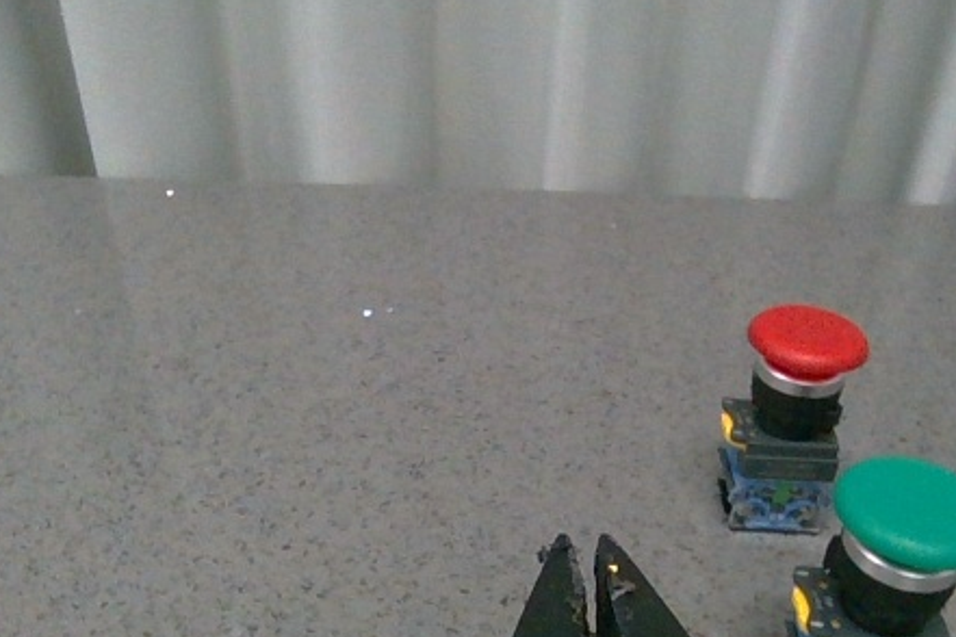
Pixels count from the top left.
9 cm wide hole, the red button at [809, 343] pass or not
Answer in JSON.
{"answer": true}
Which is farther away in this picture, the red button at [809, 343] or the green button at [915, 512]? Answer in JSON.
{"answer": "red button"}
